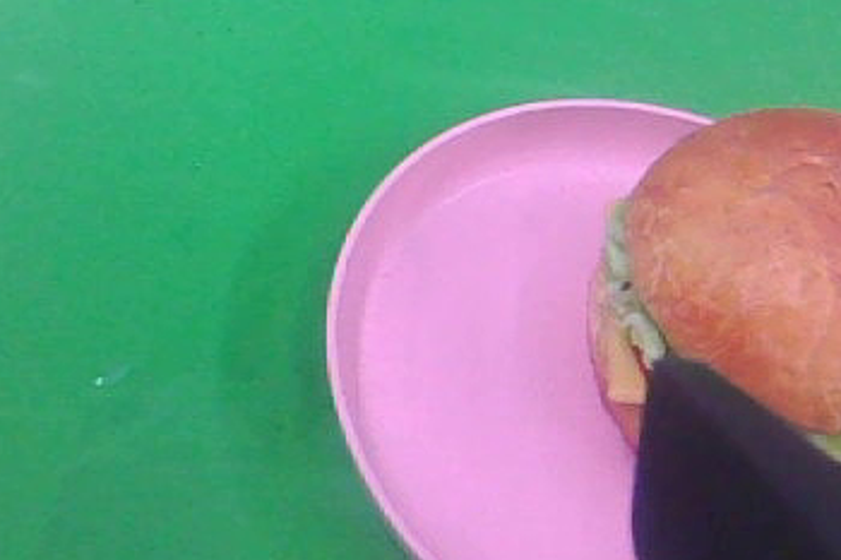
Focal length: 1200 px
Determine the left-right offset of the burger from the fingertips.
A) left 0.123 m
B) right 0.123 m
B) right 0.123 m
Could you work out how far sideways the hand must move to line up with the pink plate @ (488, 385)?
A) right 0.062 m
B) left 0.062 m
A) right 0.062 m
I'd like the distance from the camera to the burger.
A) 0.714 m
B) 0.186 m
C) 0.456 m
D) 0.291 m
D) 0.291 m
What forward distance along the gripper's pointing direction separates the fingertips from the pink plate?
A) 0.225 m
B) 0.408 m
C) 0.124 m
D) 0.069 m
A) 0.225 m
